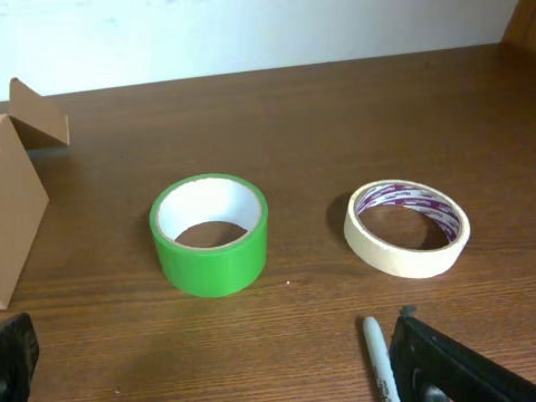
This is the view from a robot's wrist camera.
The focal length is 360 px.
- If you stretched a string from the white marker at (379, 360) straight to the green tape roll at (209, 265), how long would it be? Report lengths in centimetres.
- 12.3 cm
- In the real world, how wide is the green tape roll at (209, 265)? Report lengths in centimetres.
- 8.2 cm
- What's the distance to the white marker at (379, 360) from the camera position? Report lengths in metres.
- 0.227 m
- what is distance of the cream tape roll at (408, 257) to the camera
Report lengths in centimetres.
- 26.6 cm
